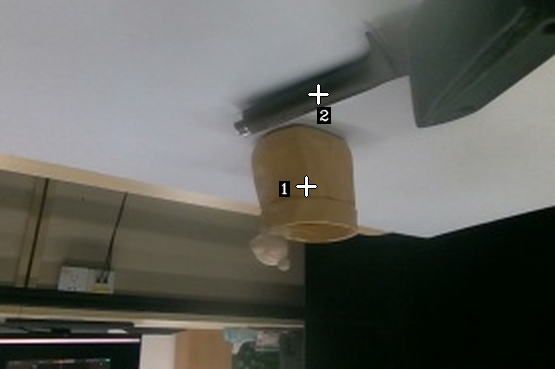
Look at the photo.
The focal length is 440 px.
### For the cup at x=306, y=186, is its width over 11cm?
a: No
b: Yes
a

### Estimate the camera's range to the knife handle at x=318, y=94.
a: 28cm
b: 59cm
a

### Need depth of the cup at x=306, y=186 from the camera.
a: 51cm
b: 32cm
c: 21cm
b

